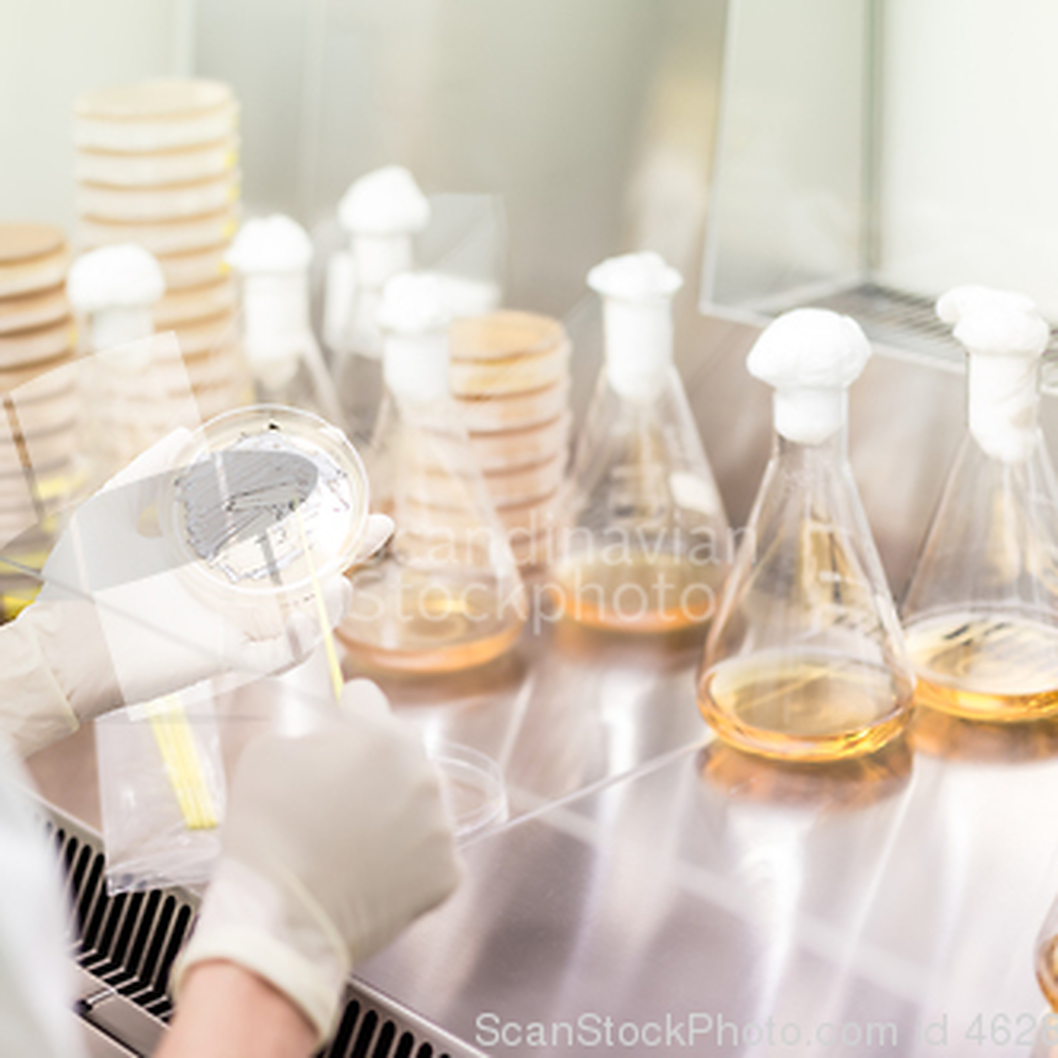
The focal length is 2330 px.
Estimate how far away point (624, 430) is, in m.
1.322
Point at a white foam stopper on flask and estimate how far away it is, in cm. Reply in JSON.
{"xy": [999, 366], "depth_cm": 113.3}
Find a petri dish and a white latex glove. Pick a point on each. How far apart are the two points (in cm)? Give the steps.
Petri dish: pixel (265, 509), depth ≈ 103.4 cm
White latex glove: pixel (128, 630), depth ≈ 94.9 cm
Offset across the image ≈ 7.3 cm
Depth offset = 103.4 - 94.9 = 8.5 cm
Total distance = sqrt(offset across the image^2 + depth offset^2) = sqrt(7.3^2 + 8.5^2) = 11.2 cm
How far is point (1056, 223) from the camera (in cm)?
118.5
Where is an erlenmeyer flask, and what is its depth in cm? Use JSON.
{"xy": [808, 573], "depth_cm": 117.5}
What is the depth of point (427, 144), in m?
1.436
